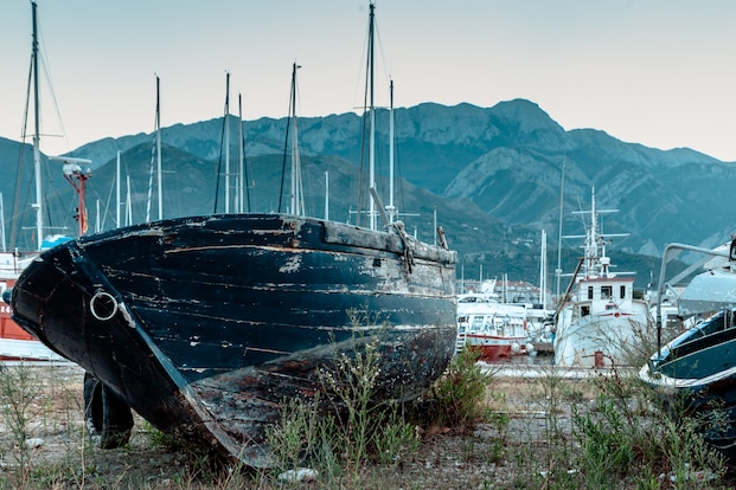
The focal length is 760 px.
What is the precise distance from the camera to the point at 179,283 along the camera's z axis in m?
4.96

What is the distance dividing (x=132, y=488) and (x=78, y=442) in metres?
1.77

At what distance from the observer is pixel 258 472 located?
4.94 metres

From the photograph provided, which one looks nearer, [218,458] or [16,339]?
[218,458]

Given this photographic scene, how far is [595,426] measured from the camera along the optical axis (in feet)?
16.6

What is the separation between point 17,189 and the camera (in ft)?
85.2

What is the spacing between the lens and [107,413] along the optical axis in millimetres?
6056

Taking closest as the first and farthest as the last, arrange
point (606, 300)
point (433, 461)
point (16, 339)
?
point (433, 461)
point (16, 339)
point (606, 300)

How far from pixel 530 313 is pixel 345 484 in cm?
5064

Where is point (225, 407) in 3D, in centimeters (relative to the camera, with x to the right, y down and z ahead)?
(-95, 108, 502)

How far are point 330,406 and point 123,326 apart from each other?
160cm

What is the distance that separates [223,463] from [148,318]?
1204 millimetres

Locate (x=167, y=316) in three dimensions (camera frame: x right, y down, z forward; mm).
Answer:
(-1308, 469, 4932)

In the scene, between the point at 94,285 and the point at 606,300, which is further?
the point at 606,300

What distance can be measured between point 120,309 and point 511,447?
3.26m

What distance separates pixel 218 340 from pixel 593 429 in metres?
2.52

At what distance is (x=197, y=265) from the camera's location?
4972 mm

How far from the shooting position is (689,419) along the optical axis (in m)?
4.79

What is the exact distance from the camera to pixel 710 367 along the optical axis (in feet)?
20.1

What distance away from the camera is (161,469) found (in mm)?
5669

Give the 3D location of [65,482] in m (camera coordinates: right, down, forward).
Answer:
(-2.09, 1.64, 5.22)

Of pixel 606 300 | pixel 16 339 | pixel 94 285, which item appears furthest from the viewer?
pixel 606 300

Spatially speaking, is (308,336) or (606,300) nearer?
(308,336)
